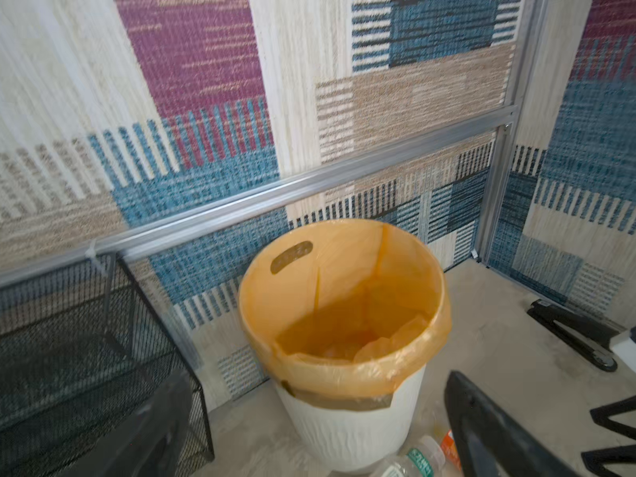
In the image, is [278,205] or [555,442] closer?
[278,205]

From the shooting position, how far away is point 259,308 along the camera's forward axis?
39.7cm

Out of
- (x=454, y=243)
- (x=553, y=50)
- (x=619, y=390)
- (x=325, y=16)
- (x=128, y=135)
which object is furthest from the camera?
(x=454, y=243)

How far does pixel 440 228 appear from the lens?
27.19 inches

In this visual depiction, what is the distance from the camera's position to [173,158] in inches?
13.05

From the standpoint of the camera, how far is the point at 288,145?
39.8cm

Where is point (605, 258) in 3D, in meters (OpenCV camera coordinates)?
(0.600, 0.038, 0.559)

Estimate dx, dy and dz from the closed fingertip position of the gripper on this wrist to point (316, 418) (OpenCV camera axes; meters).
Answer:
(-0.001, 0.154, 0.231)

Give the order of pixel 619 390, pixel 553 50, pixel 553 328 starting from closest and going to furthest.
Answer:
1. pixel 619 390
2. pixel 553 50
3. pixel 553 328

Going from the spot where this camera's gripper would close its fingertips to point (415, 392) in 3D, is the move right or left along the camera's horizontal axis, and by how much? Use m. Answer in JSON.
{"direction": "right", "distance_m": 0.130}

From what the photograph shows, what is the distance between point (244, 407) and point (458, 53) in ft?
2.45

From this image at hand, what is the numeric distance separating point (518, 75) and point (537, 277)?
1.525 feet

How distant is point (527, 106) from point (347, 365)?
668 millimetres

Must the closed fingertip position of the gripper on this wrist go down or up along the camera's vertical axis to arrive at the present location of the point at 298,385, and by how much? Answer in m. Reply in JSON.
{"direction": "down", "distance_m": 0.089}

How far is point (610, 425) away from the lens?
0.32m

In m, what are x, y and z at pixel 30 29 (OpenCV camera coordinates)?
(-0.254, -0.174, 0.230)

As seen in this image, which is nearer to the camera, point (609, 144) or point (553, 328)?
point (609, 144)

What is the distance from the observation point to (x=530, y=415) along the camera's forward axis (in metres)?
0.46

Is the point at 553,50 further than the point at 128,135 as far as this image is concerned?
Yes

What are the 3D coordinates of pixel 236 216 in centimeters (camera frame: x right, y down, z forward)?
(-11.3, -2.9, 36.7)

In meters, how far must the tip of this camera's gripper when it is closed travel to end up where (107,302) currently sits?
0.31

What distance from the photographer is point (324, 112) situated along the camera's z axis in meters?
0.40

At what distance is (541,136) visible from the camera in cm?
58.0

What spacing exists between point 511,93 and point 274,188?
57.3 centimetres

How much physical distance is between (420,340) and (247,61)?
355mm

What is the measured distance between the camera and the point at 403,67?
1.421ft

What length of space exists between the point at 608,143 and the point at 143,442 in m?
0.75
